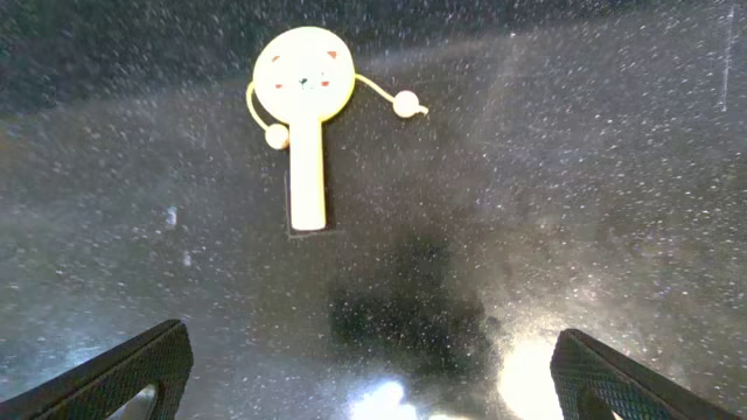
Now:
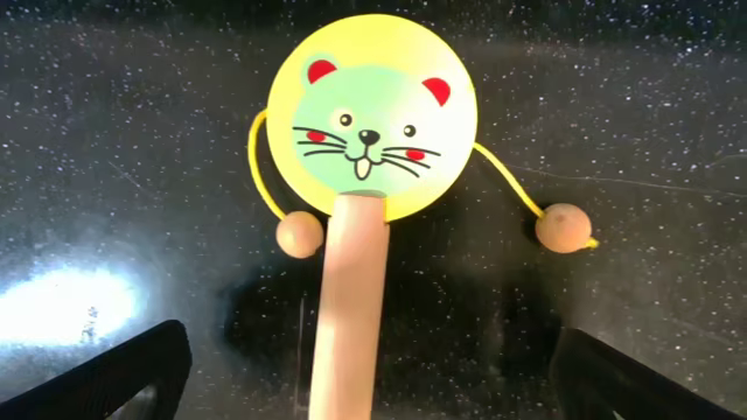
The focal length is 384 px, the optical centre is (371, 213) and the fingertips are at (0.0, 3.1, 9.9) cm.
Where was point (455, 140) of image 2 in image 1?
[343, 73]
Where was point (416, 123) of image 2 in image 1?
[323, 70]
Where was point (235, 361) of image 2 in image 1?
[252, 218]
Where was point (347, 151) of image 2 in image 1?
[294, 89]
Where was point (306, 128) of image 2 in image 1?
[274, 84]
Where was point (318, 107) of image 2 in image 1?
[277, 74]
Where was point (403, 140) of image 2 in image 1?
[319, 79]
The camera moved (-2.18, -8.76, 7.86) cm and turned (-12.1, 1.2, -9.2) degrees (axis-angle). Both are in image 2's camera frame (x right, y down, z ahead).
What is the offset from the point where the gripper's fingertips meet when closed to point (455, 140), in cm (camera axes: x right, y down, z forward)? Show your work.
Match in image 1: (343, 73)
Lens distortion: small
With the camera's turn undone = (343, 73) rotated by (12.1, -1.2, 9.2) degrees = (364, -32)
Disparity in y = -32 - 140 = -172 px
Pixels from centre = -32 - 213 = -245 px
Depth = (focal length * move down - pixels from centre * move ahead) / disparity = (384 * (-8.76) - (-245) * 7.86) / (-172) = (-3363.84 - (-1925.7)) / (-172) = -1438.14 / (-172) = 8.4 cm
Right of the camera = (x - centre x) * depth / focal length = (455 - 371) * 8.4 / 384 = 1.8 cm
Down from the camera = (y - centre y) * depth / focal length = (140 - 213) * 8.4 / 384 = -1.6 cm
From the fingertips = (right, down, depth) - fingertips = (1.8, -1.6, 8.4) - (0.0, 3.1, 9.9) = (1.8, -4.7, -1.5) cm
Would the fingertips close on that exact spot? no
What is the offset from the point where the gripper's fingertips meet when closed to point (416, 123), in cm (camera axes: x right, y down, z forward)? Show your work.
Match in image 1: (323, 70)
Lens distortion: small
With the camera's turn undone = (323, 70) rotated by (12.1, -1.2, 9.2) degrees = (342, -40)
Disparity in y = -40 - 123 = -163 px
Pixels from centre = -40 - 213 = -253 px
Depth = (focal length * move down - pixels from centre * move ahead) / disparity = (384 * (-8.76) - (-253) * 7.86) / (-163) = (-3363.84 - (-1988.58)) / (-163) = -1375.26 / (-163) = 8.4 cm
Right of the camera = (x - centre x) * depth / focal length = (416 - 371) * 8.4 / 384 = 1.0 cm
Down from the camera = (y - centre y) * depth / focal length = (123 - 213) * 8.4 / 384 = -2.0 cm
From the fingertips = (right, down, depth) - fingertips = (1.0, -2.0, 8.4) - (0.0, 3.1, 9.9) = (1.0, -5.1, -1.5) cm
Would the fingertips close on that exact spot? no
